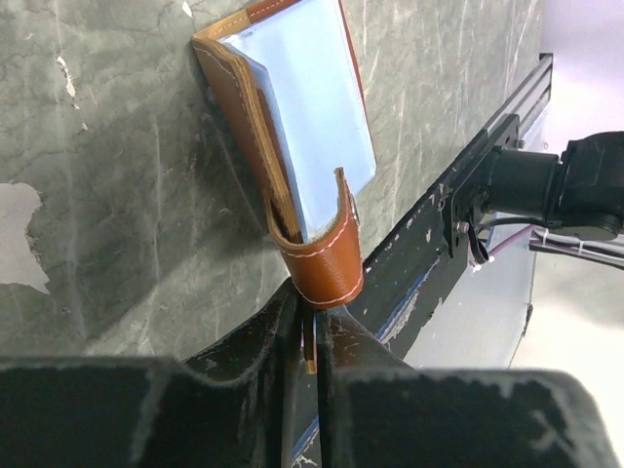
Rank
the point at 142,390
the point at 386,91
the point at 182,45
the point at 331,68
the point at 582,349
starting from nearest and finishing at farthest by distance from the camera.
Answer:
the point at 142,390, the point at 182,45, the point at 331,68, the point at 386,91, the point at 582,349

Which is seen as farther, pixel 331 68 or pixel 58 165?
pixel 331 68

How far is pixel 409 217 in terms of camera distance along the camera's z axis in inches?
12.56

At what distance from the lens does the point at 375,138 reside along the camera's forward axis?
0.26 m

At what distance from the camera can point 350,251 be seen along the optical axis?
10.8cm

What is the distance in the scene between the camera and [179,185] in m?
0.16

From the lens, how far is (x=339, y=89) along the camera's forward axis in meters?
0.19

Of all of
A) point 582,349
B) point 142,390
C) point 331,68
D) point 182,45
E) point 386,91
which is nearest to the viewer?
point 142,390

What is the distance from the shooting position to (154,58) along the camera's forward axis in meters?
0.14

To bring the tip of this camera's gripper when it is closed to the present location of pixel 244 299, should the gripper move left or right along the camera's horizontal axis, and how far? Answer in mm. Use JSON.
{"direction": "left", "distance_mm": 30}

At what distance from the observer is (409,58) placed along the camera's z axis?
0.890 feet

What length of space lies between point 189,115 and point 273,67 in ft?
0.12

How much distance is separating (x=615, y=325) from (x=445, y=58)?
36.28 inches

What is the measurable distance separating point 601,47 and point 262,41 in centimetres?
58.0

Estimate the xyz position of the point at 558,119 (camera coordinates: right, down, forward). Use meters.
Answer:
(0.376, -0.175, 0.626)

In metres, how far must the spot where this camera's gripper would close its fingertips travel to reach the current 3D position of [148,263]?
0.06

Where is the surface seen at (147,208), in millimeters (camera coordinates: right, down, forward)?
(-57, -9, 149)

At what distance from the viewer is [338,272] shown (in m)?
0.11

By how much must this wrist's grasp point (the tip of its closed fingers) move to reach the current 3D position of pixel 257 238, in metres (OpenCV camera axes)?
(-0.024, -0.016, 0.045)

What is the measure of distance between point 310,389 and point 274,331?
0.561 feet

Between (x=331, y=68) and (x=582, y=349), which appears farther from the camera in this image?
(x=582, y=349)

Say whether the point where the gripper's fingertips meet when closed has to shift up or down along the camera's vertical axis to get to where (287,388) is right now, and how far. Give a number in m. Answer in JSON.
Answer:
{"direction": "down", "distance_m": 0.017}

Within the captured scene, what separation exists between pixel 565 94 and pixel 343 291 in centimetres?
64.6

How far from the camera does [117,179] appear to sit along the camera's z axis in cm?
13.8

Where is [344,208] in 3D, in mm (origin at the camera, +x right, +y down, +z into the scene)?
(8, -7, 107)

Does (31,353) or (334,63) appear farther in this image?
(334,63)

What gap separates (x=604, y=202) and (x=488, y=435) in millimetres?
371
